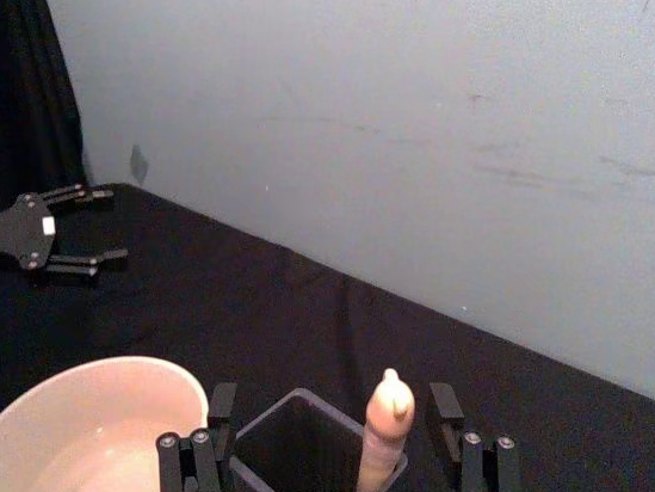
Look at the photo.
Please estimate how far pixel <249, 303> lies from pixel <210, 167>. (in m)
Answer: I'd say 0.265 m.
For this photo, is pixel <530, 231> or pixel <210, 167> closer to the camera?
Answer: Pretty sure it's pixel <530, 231>.
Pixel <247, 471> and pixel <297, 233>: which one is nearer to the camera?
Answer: Pixel <247, 471> is closer.
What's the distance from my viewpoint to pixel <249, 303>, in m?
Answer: Its depth is about 0.513 m.
